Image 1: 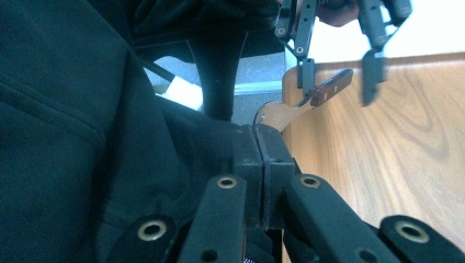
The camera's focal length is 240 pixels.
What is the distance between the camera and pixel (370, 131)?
The camera is 24.9 cm from pixel (370, 131).
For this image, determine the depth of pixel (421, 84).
Looks like 27.9 cm.
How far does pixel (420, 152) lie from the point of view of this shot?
Close to 22.0 cm.
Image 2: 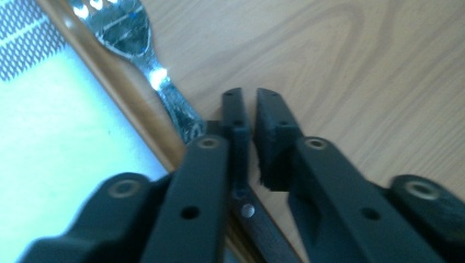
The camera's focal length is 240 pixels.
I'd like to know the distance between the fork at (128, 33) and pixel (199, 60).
Around 3.0 cm.
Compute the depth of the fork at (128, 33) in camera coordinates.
Close to 9.7 cm.
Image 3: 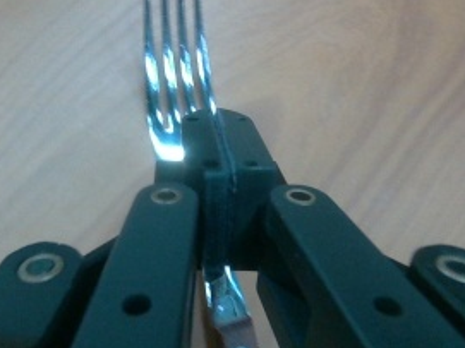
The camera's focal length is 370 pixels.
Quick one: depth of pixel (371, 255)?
6.7 cm from the camera.
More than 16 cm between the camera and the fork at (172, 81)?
No.
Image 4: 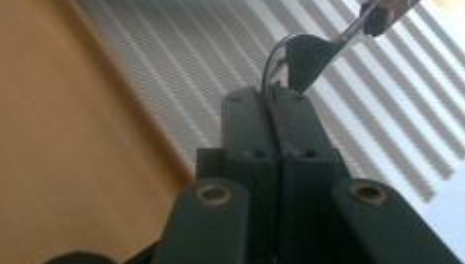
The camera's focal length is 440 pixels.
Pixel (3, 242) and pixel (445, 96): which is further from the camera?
I'd go with pixel (445, 96).
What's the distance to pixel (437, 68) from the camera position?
29.9 cm, roughly.
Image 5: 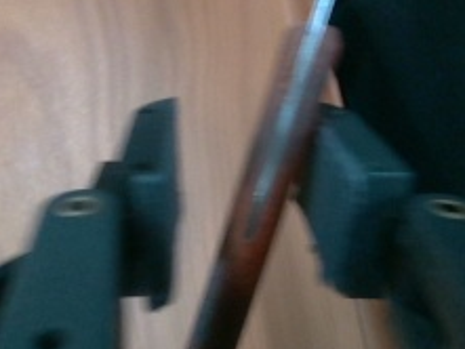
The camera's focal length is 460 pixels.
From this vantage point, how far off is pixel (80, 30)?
19.8 cm or so.
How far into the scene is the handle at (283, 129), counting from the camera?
Estimated at 9.9 cm.
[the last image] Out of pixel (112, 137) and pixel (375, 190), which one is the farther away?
Pixel (112, 137).
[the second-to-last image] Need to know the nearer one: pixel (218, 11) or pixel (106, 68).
Should be pixel (106, 68).
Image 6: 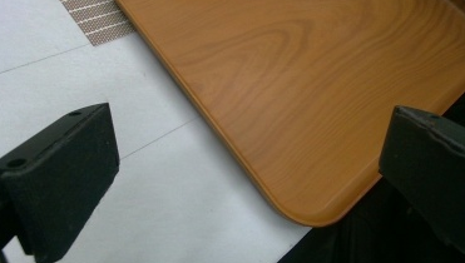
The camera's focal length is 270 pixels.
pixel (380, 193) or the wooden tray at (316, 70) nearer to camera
Pixel (380, 193), it seems.
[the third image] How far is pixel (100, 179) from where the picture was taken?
Looks like 11.8 cm.
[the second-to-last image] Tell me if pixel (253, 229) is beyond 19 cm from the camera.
No.
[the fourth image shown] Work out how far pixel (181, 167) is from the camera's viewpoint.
Around 18.7 cm.
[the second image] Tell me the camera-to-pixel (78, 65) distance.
The depth is 9.8 cm.
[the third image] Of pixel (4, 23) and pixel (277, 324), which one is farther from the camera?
Pixel (4, 23), I'd say.
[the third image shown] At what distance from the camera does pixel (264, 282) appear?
Maybe 9.1 cm.
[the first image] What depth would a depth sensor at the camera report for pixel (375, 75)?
Looks like 17.7 cm.
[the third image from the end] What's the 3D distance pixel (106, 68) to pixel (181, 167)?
My estimate is 5.5 cm.
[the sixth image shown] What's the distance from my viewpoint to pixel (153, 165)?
Maybe 17.1 cm.
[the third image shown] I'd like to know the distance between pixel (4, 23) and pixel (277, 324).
Estimated: 12.3 cm.
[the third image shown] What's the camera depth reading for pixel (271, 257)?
8.8 cm, roughly.
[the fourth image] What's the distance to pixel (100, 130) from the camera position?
I'd estimate 18.6 cm.
